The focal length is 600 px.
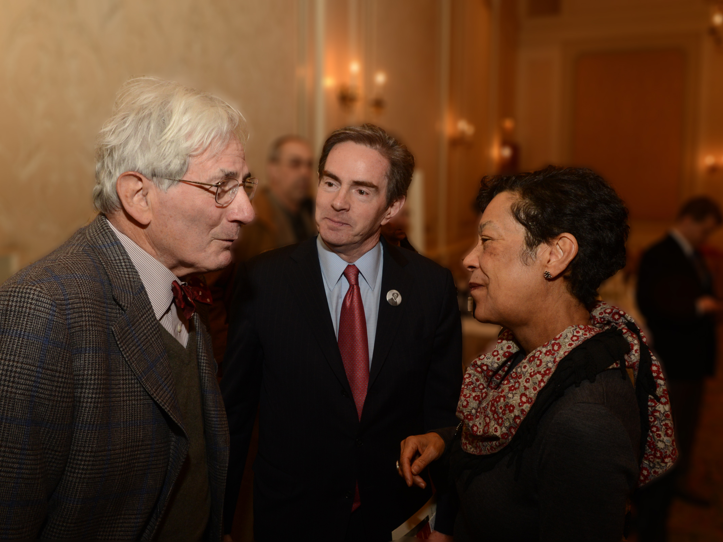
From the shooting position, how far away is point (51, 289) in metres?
1.01

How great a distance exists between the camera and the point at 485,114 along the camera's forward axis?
33.3ft

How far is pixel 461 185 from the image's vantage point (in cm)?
896

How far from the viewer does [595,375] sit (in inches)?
46.0

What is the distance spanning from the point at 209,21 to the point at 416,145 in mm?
3838

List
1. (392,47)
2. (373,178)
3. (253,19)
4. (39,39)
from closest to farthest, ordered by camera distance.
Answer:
(373,178)
(39,39)
(253,19)
(392,47)

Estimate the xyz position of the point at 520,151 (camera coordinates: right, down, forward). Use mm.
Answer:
(3168, -2387, 11952)

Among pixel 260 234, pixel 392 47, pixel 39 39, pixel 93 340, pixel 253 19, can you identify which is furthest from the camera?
pixel 392 47

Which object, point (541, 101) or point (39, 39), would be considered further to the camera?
point (541, 101)

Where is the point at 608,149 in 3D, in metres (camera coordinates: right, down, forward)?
(4.76, -2.35, 11.53)

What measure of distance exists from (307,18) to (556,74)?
8.44 metres

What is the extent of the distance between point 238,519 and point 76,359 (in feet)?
2.79

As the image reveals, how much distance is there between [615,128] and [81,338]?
12046 millimetres

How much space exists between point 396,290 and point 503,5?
10342 mm

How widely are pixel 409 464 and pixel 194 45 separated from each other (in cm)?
295

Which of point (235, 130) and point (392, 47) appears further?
point (392, 47)

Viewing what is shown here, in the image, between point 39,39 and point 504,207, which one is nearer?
point 504,207

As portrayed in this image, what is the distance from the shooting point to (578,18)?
1137 centimetres

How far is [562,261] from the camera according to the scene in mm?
1280

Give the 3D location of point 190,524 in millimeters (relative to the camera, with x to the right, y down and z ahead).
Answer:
(-376, 557, 1306)

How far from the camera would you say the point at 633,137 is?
11338 millimetres

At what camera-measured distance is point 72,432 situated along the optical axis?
104 centimetres

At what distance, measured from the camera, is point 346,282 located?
164 centimetres
